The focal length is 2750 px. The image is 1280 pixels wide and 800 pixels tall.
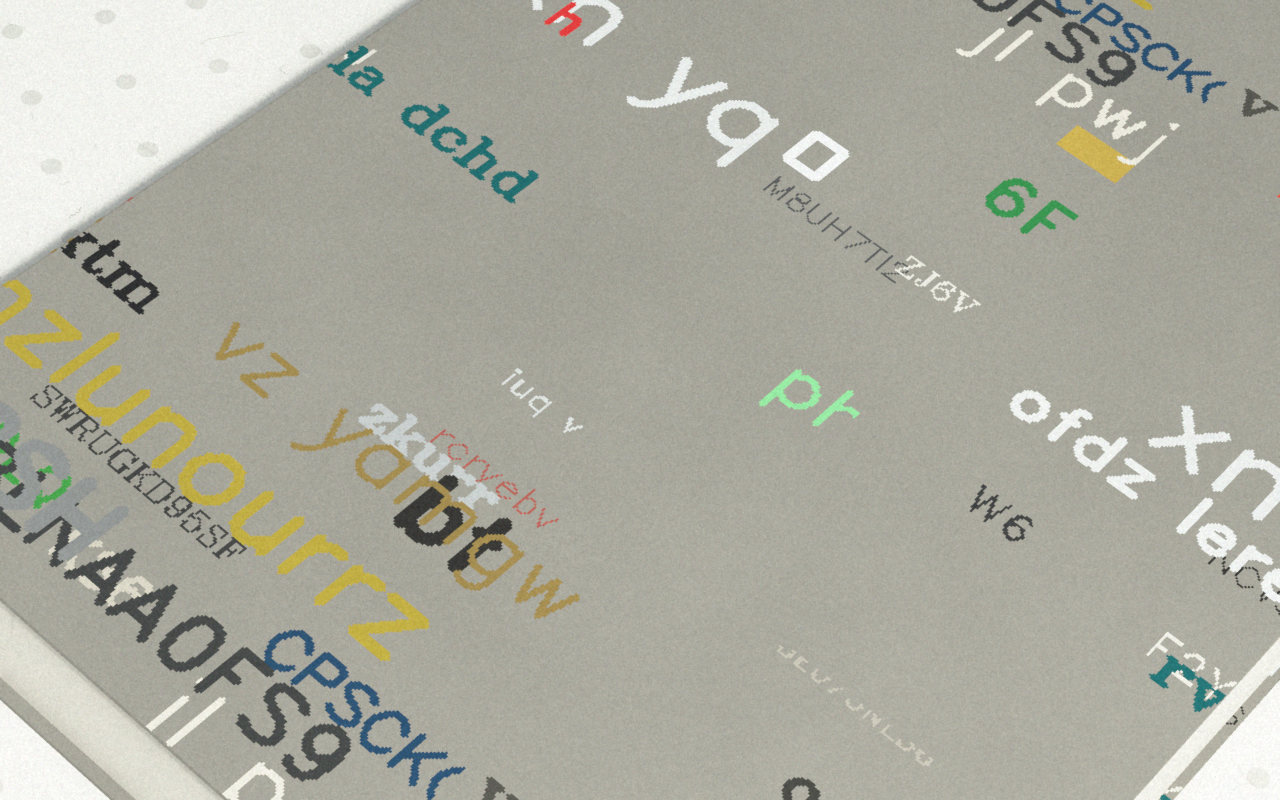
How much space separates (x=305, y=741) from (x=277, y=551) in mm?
29

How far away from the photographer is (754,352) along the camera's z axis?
0.38 metres

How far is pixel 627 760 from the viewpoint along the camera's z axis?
0.34m

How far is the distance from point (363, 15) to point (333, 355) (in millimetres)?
99

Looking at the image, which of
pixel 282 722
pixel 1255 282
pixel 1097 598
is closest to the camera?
pixel 282 722

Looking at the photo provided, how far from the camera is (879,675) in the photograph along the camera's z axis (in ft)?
1.16

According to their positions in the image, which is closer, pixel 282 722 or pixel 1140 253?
pixel 282 722

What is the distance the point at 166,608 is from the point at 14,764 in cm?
3.5

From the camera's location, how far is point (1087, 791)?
346mm

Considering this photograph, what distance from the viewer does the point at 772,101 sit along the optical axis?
414 mm

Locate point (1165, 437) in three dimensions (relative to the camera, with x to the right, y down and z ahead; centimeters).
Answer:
(7.3, 0.5, 38.2)

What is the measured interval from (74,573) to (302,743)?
3.8 cm

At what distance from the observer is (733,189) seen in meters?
0.40

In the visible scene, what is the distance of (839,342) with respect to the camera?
1.268ft

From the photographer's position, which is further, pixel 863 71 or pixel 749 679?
pixel 863 71

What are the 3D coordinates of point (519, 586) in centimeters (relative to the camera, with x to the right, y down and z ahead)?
(-1.6, 2.4, 35.6)

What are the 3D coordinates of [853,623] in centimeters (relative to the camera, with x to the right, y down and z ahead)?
(2.8, 2.9, 35.8)

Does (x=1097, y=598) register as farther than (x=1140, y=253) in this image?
No

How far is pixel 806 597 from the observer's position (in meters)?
0.36

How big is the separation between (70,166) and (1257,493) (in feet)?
0.61

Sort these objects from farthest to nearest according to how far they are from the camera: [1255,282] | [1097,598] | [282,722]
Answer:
[1255,282] > [1097,598] > [282,722]

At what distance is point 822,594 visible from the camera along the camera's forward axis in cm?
36.0
